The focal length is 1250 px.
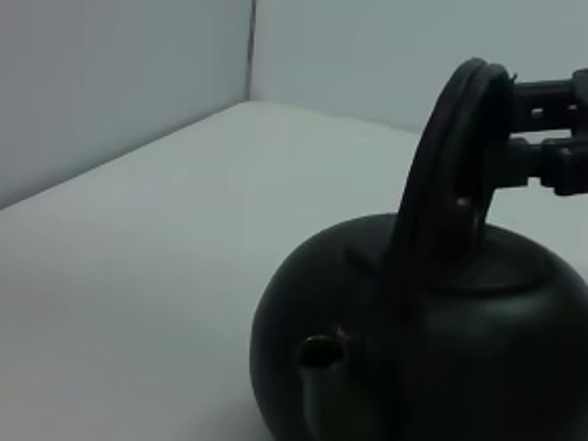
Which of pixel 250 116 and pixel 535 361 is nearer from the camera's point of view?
pixel 535 361

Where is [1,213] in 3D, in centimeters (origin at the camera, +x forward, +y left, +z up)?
(68.4, 15.9, 0.4)

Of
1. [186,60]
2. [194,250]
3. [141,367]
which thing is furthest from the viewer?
[186,60]

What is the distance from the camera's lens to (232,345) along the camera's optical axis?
0.561m

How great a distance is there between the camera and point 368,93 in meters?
0.903

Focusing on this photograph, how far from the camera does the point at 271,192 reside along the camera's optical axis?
754 mm

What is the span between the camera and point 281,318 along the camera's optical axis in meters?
0.447

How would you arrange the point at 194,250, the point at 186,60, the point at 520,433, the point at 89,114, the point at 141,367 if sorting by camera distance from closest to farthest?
1. the point at 520,433
2. the point at 141,367
3. the point at 194,250
4. the point at 89,114
5. the point at 186,60

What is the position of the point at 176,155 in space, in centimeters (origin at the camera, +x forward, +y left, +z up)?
(80.4, 7.5, 4.2)

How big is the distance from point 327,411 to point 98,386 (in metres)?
0.137

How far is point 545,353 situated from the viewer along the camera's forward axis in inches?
16.61

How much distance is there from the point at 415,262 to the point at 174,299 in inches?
8.05

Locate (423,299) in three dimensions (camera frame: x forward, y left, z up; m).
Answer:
(0.420, -0.044, -0.027)

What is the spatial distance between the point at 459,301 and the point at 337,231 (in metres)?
0.064

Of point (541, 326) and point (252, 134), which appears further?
point (252, 134)

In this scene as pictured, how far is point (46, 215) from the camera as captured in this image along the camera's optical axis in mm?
687

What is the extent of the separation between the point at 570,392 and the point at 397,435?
2.44 inches

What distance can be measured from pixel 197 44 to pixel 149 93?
61mm

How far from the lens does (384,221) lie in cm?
46.9

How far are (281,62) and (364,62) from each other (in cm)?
6.4

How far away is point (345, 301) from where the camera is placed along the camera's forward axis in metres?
0.430

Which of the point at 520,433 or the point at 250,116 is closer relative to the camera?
the point at 520,433

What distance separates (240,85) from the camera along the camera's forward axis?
3.029ft
